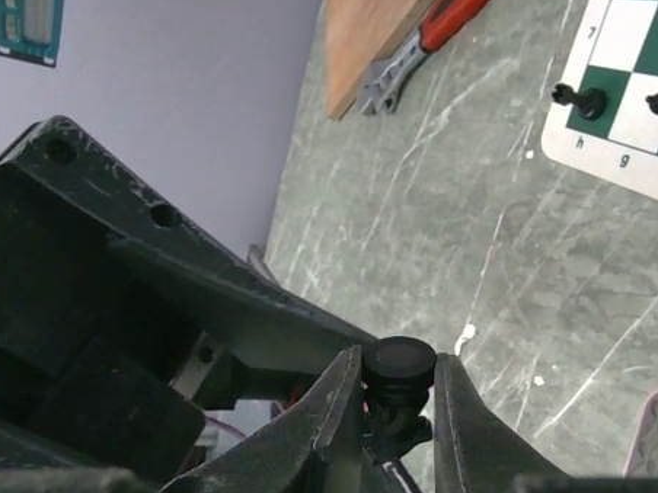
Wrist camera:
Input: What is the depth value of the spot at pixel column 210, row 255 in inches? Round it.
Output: 7
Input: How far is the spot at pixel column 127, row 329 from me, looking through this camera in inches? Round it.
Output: 8
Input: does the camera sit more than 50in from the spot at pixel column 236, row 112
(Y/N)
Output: N
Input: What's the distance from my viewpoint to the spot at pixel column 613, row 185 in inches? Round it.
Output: 13
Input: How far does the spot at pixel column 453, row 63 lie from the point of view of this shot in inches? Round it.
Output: 20
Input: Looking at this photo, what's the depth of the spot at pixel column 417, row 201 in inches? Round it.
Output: 21
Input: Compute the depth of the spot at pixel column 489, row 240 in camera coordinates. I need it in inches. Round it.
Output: 17
